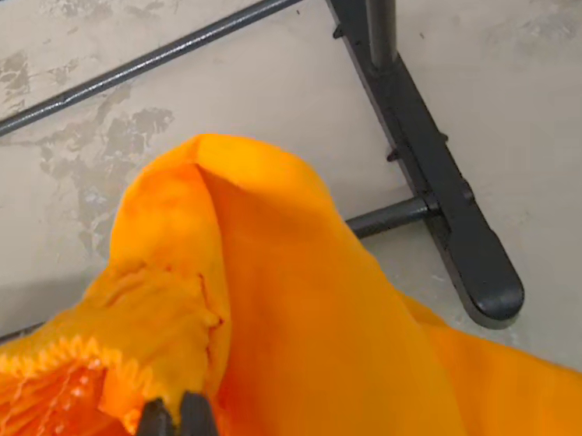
the surface at column 175, row 361 depth (from camera):
4 inches
closer to viewer the surface at column 403, row 25 vs the surface at column 468, row 321:
The surface at column 468, row 321
measured depth of the surface at column 280, row 131:
15 inches
the surface at column 1, row 159 range from camera:
17 inches
depth at the surface at column 184, row 47:
17 inches
3D dist the surface at column 280, row 131 to the surface at column 403, row 25:
5 inches
